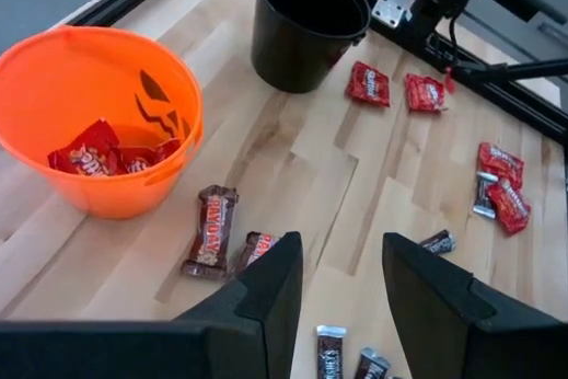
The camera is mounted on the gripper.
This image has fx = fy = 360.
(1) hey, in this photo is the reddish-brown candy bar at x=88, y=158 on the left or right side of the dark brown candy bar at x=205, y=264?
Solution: left
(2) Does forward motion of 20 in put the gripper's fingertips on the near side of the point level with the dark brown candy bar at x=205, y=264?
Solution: no
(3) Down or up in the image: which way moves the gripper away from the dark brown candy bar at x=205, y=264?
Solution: up
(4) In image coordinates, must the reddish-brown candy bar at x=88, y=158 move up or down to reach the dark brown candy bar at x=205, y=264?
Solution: down
